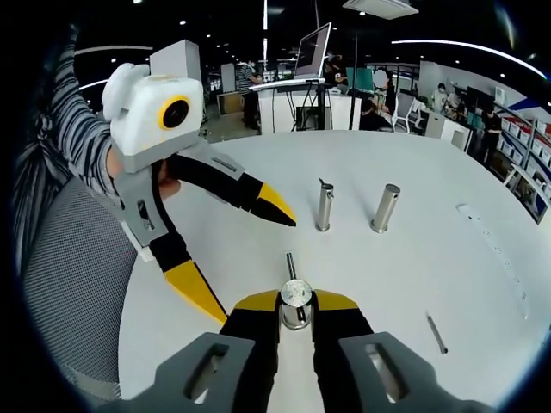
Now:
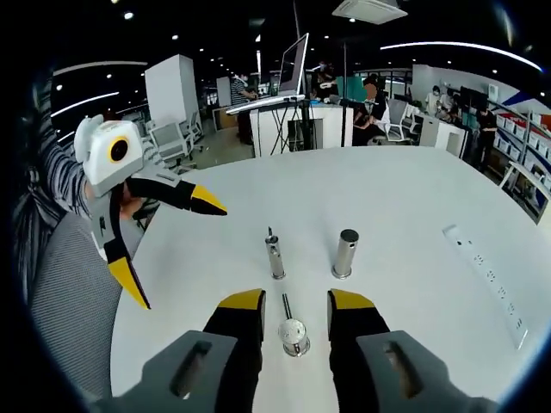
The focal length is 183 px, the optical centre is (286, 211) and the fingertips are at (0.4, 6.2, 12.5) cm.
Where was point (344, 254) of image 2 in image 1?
[386, 205]
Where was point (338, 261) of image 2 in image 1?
[378, 214]
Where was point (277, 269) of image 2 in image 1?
[324, 220]
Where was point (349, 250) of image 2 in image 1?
[392, 201]
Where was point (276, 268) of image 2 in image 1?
[325, 217]
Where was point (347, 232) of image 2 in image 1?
[390, 186]
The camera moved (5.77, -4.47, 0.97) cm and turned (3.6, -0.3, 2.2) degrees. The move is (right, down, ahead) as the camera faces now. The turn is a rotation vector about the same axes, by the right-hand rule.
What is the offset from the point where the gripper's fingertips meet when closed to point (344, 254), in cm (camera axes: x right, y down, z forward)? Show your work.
Match in image 1: (386, 205)
Lens distortion: too large to triangulate
Estimated depth ≈ 18.5 cm
Right of the camera ≈ 6.2 cm
Down from the camera ≈ 4.6 cm
Offset = (right, down, depth) - fingertips = (6.2, 4.6, 18.5) - (0.4, 6.2, 12.5) = (5.8, -1.6, 6.0) cm
Is that point where the fingertips would close? no
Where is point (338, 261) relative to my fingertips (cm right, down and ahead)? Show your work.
Match in image 1: (378, 214)
Lens distortion: too large to triangulate
Estimated depth ≈ 19.8 cm
Right of the camera ≈ 6.0 cm
Down from the camera ≈ 5.7 cm
Offset = (right, down, depth) - fingertips = (6.0, 5.7, 19.8) - (0.4, 6.2, 12.5) = (5.6, -0.5, 7.3) cm
Is that point where the fingertips would close? no
